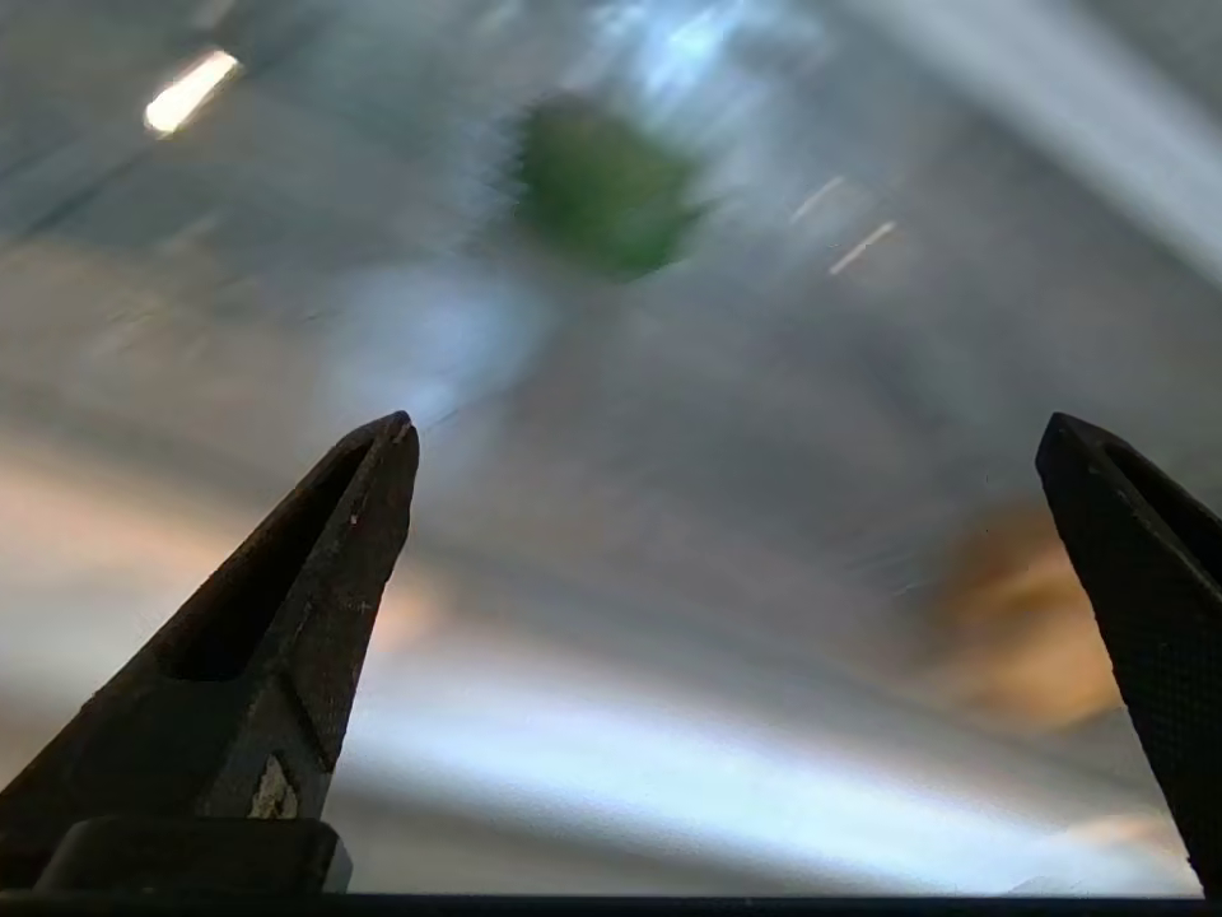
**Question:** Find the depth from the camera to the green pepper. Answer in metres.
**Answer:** 0.167

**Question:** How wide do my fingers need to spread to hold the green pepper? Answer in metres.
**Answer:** 0.041

